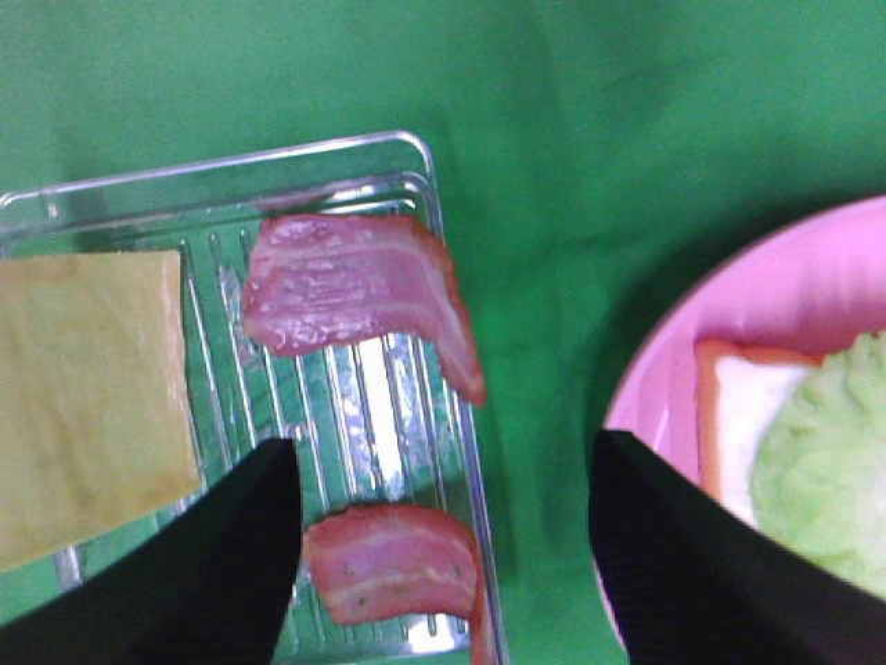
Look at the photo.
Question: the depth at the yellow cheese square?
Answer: 221 mm

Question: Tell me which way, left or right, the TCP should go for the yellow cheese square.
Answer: Left

